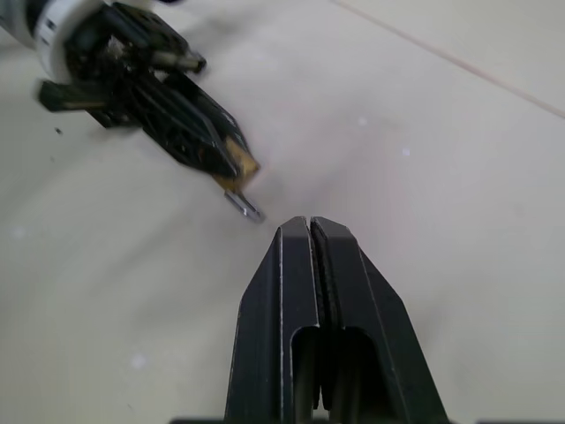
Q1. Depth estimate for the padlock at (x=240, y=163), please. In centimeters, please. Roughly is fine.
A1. 19 cm.

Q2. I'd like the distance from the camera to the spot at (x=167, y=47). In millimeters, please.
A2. 188 mm.

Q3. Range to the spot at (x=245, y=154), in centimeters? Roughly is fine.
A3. 20 cm.

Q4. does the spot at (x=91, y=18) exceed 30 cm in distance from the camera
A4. Nope.

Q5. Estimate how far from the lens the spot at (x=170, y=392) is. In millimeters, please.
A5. 141 mm.

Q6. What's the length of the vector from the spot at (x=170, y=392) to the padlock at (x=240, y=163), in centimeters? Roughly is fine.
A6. 12 cm.

